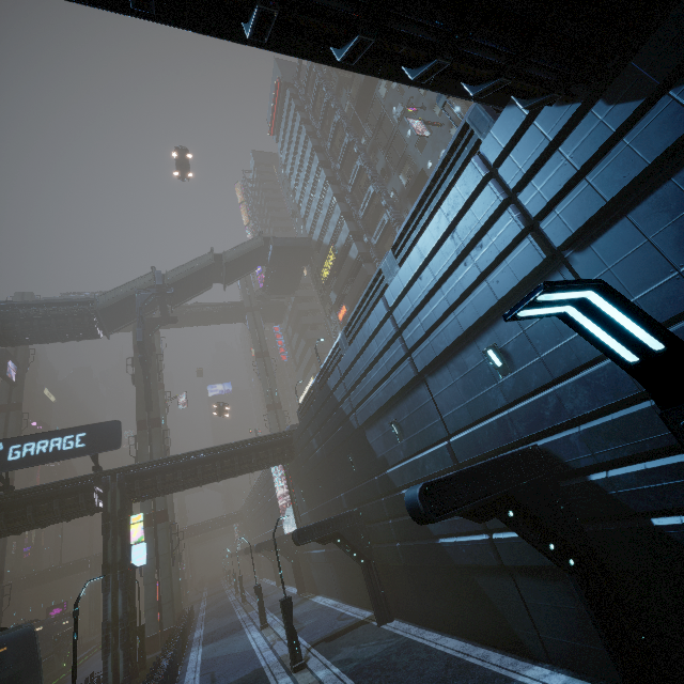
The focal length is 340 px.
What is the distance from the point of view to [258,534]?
185ft

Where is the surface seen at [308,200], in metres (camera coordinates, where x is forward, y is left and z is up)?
(45.94, 4.52, 19.02)

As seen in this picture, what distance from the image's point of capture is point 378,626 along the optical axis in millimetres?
15633

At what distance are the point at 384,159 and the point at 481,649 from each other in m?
36.3

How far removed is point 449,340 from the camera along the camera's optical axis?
34.4 ft

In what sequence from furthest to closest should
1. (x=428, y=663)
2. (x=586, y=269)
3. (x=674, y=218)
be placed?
(x=428, y=663), (x=586, y=269), (x=674, y=218)

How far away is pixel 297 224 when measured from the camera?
181ft

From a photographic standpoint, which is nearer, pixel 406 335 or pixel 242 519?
pixel 406 335

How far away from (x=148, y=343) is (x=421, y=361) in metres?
36.4

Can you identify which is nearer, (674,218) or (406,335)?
(674,218)

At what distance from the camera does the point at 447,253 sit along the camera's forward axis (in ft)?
33.4

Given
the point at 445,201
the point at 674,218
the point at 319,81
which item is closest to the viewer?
the point at 674,218

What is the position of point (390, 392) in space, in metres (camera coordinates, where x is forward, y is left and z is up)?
(13.91, -1.98, -2.07)

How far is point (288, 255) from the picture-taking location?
4819cm

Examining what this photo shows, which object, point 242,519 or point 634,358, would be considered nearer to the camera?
point 634,358

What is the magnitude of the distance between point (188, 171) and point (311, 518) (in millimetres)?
43091

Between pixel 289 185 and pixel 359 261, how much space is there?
97.7 ft

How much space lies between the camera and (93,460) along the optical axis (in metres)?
22.1

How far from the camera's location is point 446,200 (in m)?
10.0

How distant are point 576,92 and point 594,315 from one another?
703 cm

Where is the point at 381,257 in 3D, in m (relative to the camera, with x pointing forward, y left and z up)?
(33.84, -3.86, 8.41)

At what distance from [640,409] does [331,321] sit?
41275 mm

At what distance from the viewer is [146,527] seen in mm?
30594
